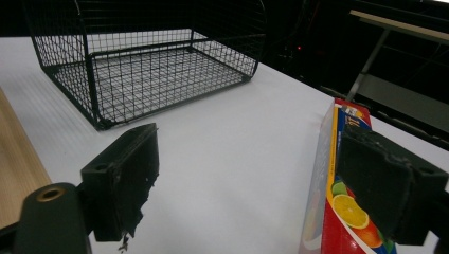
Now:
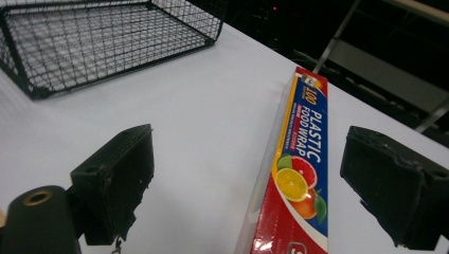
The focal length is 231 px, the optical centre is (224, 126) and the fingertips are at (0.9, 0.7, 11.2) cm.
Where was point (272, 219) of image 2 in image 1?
[336, 246]
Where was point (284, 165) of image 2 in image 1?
[339, 191]
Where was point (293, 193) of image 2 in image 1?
[353, 219]
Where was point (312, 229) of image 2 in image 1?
out of view
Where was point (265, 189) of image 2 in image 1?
[323, 215]
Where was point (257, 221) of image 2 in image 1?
[321, 247]
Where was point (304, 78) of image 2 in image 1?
[344, 109]
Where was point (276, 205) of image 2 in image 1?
[338, 231]
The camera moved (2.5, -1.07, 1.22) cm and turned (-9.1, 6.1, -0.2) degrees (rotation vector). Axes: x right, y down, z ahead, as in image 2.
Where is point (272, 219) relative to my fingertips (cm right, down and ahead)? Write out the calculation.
Match in image 1: (336, 246)
Lens distortion: small
Without the rotation = (336, 246) rotated by (9.1, -6.1, 0.2) degrees = (301, 199)
Disparity in x = 301 − 272 = 29 px
Pixels from centre = 301 − 224 = 77 px
Depth = (focal length × move right − pixels from centre × move ahead) ÷ disparity = (231 × 2.5 − 77 × 1.22) ÷ 29 = (577.5 − 93.94) ÷ 29 = 483.56 ÷ 29 = 16.7 cm
Right of the camera = (x − centre x) × depth ÷ focal length = (272 − 224) × 16.7 ÷ 231 = 3.5 cm
Down from the camera = (y − centre y) × depth ÷ focal length = (219 − 126) × 16.7 ÷ 231 = 6.7 cm
Offset = (right, down, depth) − fingertips = (3.5, 6.7, 16.7) − (0.9, 0.7, 11.2) = (2.6, 6.0, 5.5) cm
Between the fingers? no
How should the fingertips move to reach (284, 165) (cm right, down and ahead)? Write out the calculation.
Match in image 1: (339, 191)
Lens distortion: small
Without the rotation = (339, 191) rotated by (9.1, -6.1, 0.2) degrees = (307, 151)
Disparity in x = 307 − 284 = 23 px
Pixels from centre = 307 − 224 = 83 px
Depth = (focal length × move right − pixels from centre × move ahead) ÷ disparity = (231 × 2.5 − 83 × 1.22) ÷ 23 = (577.5 − 101.26) ÷ 23 = 476.24 ÷ 23 = 20.7 cm
Right of the camera = (x − centre x) × depth ÷ focal length = (284 − 224) × 20.7 ÷ 231 = 5.4 cm
Down from the camera = (y − centre y) × depth ÷ focal length = (165 − 126) × 20.7 ÷ 231 = 3.5 cm
Offset = (right, down, depth) − fingertips = (5.4, 3.5, 20.7) − (0.9, 0.7, 11.2) = (4.5, 2.8, 9.5) cm
Between the fingers? no
